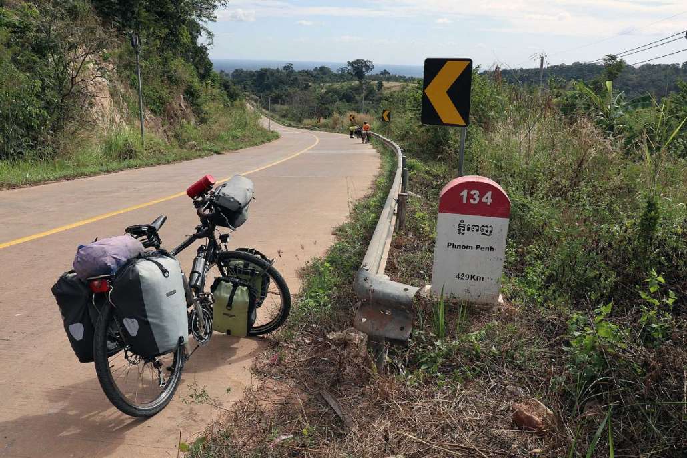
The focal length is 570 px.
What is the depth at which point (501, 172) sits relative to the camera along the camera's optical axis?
29.8ft

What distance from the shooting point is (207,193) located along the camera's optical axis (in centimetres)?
448

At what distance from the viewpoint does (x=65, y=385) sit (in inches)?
154

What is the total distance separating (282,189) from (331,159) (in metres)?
9.68

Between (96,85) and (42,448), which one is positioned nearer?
(42,448)

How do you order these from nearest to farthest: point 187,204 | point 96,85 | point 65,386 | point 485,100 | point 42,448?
point 42,448 < point 65,386 < point 187,204 < point 485,100 < point 96,85

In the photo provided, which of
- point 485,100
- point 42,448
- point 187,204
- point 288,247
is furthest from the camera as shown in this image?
point 485,100

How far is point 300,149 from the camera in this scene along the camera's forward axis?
30016mm

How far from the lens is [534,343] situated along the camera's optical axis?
13.0ft

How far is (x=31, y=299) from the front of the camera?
17.7 ft

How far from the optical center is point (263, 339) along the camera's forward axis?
15.7ft

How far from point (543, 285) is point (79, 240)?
19.0 feet

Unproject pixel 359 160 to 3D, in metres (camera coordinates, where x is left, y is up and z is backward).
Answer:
(-0.62, 2.61, -21.56)

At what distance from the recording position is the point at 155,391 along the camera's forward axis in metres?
3.89

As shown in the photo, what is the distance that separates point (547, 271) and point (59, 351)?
13.9 ft

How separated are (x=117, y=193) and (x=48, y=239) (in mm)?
4222

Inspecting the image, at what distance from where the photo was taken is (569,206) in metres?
7.45

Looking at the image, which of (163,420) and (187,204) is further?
(187,204)

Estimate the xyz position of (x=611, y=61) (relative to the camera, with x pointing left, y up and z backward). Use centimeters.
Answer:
(-1338, 836, -2833)

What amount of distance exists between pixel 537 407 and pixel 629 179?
5548mm

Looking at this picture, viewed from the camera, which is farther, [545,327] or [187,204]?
[187,204]

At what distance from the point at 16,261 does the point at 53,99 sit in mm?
10553

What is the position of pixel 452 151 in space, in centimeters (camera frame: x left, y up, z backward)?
(-271, 193, -1411)
